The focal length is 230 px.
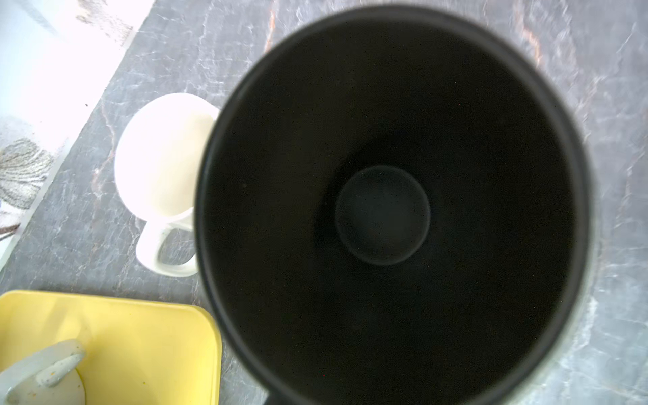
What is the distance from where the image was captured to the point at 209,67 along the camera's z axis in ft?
0.845

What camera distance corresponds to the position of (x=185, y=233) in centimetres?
23.2

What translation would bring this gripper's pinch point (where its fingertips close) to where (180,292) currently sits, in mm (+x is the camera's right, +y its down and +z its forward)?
(-149, 35, 130)

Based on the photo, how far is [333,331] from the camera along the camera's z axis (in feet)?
0.272

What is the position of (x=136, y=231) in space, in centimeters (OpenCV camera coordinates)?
(-20.9, 3.2, 24.1)

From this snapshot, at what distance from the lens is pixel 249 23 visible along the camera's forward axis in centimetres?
25.8

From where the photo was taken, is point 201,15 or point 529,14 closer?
point 529,14

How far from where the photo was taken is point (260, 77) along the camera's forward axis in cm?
6.0

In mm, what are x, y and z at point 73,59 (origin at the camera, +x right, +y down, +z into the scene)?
(-318, -161, 277)

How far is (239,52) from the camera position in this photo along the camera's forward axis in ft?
0.834

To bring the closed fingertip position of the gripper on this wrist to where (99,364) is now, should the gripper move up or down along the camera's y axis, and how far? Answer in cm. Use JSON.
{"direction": "down", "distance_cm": 10.1}

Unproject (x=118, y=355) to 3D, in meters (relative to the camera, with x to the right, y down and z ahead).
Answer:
(-0.209, 0.142, 0.221)

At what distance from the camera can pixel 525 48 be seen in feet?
0.689

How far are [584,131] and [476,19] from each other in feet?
0.447

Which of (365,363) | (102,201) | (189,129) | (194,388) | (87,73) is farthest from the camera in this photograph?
(87,73)

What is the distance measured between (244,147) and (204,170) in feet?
0.044

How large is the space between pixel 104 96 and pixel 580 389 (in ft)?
1.760

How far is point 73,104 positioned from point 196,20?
0.636 feet

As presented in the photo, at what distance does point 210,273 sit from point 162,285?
0.223 metres

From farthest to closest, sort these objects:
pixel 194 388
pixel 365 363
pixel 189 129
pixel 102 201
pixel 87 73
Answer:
pixel 87 73, pixel 102 201, pixel 194 388, pixel 189 129, pixel 365 363

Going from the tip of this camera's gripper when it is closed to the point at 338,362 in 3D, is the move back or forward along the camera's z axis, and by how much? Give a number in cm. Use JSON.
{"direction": "back", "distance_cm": 2.5}

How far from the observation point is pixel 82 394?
0.220 m

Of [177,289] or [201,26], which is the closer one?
[177,289]

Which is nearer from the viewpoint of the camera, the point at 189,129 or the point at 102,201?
the point at 189,129

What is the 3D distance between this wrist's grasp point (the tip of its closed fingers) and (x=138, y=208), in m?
0.138

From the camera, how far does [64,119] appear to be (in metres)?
0.291

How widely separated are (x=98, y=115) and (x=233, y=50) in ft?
0.598
